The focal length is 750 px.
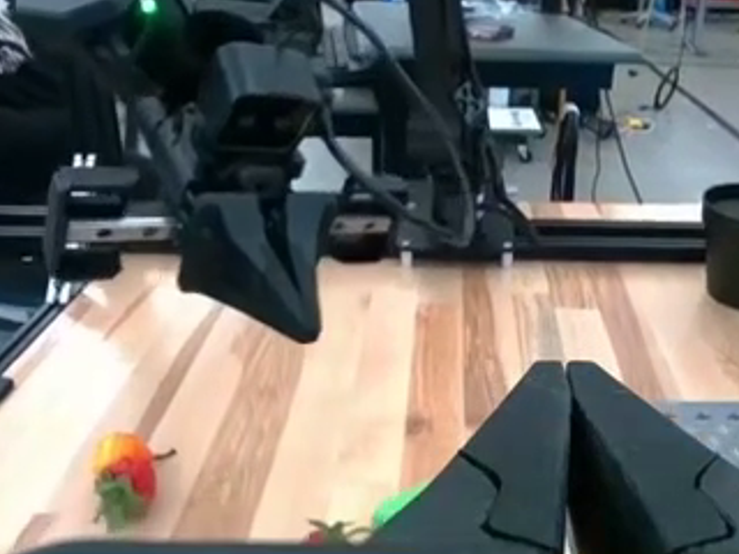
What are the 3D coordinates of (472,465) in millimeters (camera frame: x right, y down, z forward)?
(10, 18, 72)

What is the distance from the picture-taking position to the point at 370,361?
638mm

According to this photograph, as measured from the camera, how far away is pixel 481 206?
2.625 ft

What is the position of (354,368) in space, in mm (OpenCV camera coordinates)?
(-9, 75, 628)

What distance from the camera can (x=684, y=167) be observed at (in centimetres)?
356.7

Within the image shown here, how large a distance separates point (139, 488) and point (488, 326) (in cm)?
32.5

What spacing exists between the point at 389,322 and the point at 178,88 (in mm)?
328

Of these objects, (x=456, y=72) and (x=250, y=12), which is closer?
(x=250, y=12)

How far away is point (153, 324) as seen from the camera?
70.9 cm

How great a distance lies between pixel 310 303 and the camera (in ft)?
1.182

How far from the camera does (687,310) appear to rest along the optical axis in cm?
69.4

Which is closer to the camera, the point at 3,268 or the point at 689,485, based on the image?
the point at 689,485

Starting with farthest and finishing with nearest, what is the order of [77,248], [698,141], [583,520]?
[698,141] → [77,248] → [583,520]

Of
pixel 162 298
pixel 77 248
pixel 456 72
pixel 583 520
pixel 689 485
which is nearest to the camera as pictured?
pixel 689 485

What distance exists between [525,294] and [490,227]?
0.102m

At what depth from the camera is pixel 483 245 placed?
2.622ft

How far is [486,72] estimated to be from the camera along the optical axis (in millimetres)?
1196

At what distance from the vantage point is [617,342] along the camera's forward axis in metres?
0.647

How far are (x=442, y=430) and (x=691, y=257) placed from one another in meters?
0.406

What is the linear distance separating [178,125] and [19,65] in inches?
48.75

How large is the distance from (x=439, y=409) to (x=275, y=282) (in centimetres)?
25.4

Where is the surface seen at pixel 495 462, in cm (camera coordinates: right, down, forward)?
(1.2, 1.8, 7.2)

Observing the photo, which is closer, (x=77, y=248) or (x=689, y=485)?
(x=689, y=485)
